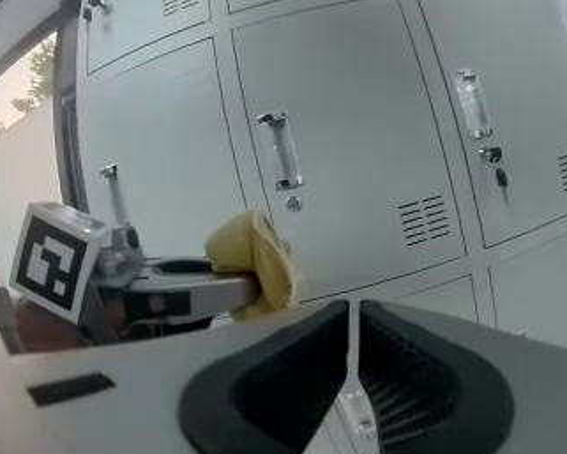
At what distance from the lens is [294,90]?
34.4 centimetres

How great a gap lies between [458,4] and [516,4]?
0.121 meters

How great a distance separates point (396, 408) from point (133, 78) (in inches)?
20.52

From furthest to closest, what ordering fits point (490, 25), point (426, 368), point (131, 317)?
point (490, 25) → point (131, 317) → point (426, 368)

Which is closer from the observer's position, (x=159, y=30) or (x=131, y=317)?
(x=131, y=317)

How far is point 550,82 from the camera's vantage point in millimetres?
248

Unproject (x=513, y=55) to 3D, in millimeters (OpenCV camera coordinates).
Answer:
(347, -261, 257)

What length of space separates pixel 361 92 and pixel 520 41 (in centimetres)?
29.4

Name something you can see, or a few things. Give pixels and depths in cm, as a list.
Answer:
- cloth [249, 257]: 23.3 cm
- lockers [343, 140]: 34.3 cm

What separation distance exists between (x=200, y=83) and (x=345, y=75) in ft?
0.710

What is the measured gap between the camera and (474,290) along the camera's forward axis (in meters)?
0.343

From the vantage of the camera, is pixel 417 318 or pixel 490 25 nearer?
pixel 417 318

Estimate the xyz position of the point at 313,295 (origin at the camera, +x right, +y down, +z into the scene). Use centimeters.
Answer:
(4.1, 10.1, 39.3)

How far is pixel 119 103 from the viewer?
15.98 inches

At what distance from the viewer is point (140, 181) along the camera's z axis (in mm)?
418

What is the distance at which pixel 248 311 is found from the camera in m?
0.236

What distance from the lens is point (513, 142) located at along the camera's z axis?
286mm

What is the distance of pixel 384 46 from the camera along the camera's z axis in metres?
0.304
